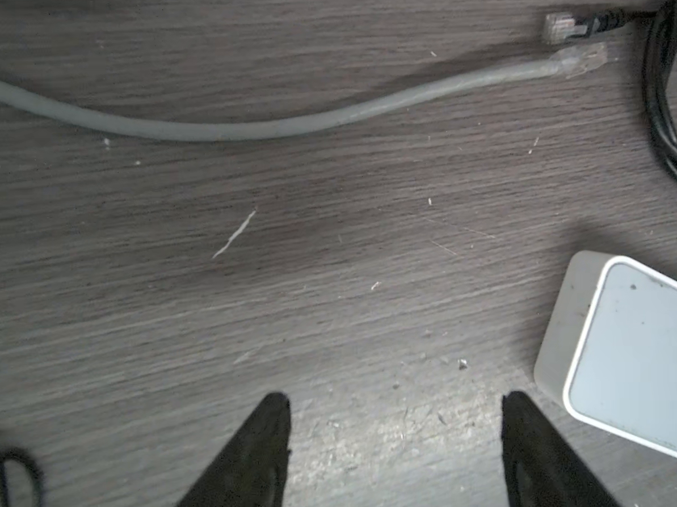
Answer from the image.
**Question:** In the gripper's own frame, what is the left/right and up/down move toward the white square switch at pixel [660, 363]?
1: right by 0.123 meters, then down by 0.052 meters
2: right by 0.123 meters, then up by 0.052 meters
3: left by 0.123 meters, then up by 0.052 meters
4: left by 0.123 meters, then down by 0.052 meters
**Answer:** 1

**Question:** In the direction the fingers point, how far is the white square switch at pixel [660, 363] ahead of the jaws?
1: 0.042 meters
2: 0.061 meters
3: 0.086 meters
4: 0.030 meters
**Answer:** 2

